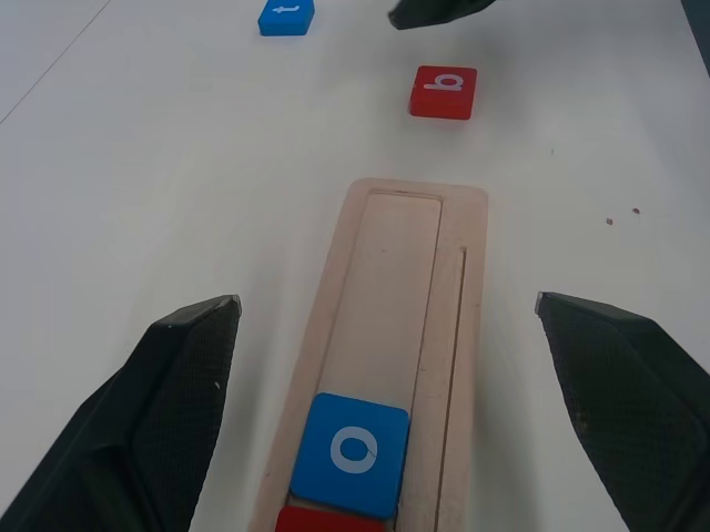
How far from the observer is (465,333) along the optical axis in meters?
0.14

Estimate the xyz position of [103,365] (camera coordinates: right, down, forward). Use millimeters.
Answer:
(-96, 37, 165)

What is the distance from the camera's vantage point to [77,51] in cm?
30.6

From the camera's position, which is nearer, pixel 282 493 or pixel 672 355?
pixel 672 355

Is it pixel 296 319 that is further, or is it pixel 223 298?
pixel 296 319

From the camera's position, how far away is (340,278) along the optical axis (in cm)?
15.6

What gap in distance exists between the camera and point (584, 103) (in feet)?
0.72

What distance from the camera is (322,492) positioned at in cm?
10.7

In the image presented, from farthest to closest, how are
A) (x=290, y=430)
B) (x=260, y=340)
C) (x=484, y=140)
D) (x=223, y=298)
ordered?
1. (x=484, y=140)
2. (x=260, y=340)
3. (x=290, y=430)
4. (x=223, y=298)

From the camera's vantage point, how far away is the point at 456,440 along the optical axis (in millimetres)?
118

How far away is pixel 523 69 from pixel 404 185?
0.388 feet

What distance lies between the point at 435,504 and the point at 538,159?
0.16 metres

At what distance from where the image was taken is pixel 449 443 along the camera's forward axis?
118mm

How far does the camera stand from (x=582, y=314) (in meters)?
0.09

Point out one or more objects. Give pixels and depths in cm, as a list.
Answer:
- wooden tray (405, 334): 13.8 cm

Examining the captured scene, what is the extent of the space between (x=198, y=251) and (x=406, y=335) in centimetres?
10.5

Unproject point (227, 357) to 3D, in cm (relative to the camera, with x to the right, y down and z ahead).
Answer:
(-2.7, 1.9, 9.4)

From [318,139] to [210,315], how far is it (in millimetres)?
160
